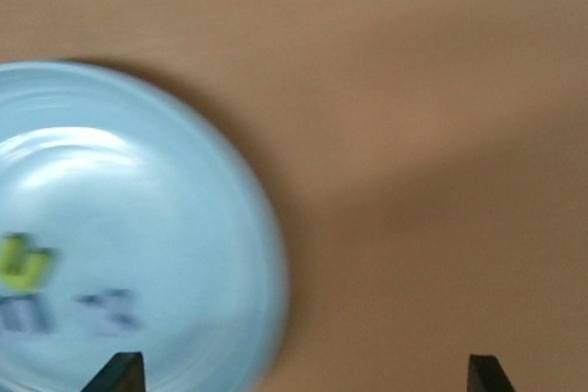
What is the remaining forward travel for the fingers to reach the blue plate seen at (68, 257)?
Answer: Around 10.7 cm forward.
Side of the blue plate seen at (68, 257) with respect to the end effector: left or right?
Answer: Left, no doubt.
